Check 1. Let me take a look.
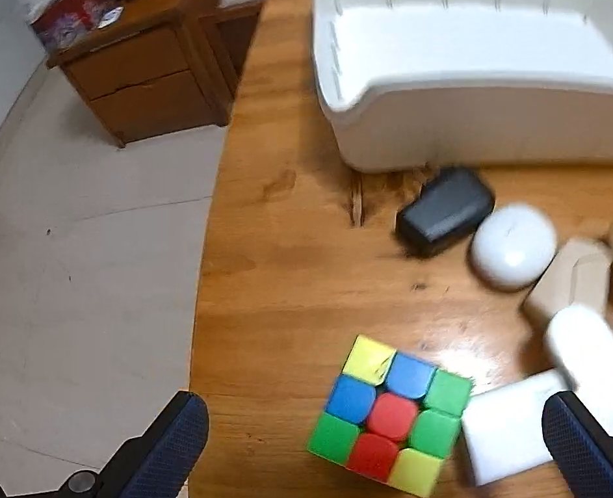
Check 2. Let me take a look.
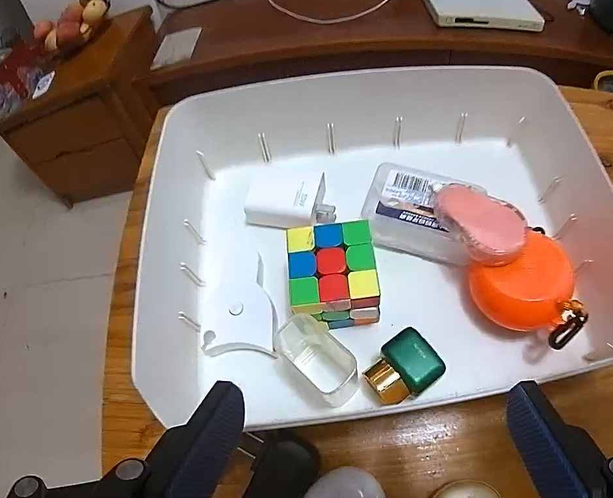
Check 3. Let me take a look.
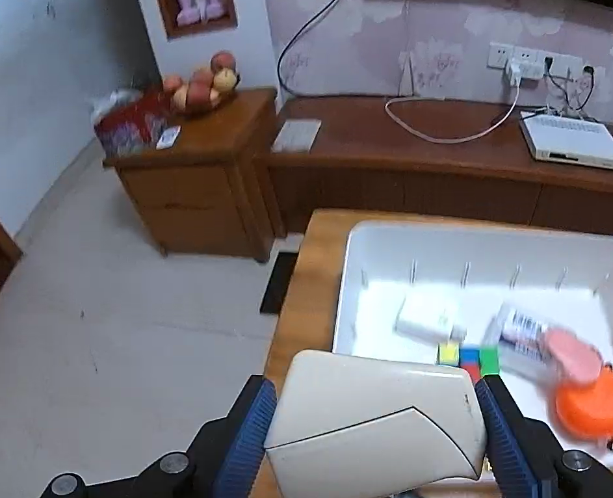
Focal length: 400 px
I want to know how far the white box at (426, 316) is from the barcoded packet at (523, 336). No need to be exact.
It comes to 10 cm.
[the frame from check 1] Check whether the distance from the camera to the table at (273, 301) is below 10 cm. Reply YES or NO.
NO
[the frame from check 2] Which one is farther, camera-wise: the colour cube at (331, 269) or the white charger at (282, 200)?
Probably the white charger.
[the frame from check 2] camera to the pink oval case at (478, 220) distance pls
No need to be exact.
I'd estimate 24 cm.
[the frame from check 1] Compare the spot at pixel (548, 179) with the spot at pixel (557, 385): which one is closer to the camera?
The nearer one is the spot at pixel (557, 385).
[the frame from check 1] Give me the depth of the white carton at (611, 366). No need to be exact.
14 cm, roughly.
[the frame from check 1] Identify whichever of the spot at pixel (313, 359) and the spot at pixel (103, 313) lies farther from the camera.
Looks like the spot at pixel (103, 313).
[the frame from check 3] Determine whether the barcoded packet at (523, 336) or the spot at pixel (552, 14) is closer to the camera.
Closer: the barcoded packet at (523, 336)
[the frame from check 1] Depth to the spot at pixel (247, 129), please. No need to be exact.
Approximately 30 cm.
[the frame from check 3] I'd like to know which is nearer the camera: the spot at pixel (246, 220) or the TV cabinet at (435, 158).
The TV cabinet at (435, 158) is nearer.
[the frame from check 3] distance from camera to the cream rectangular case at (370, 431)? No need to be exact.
Somewhere near 9 cm.
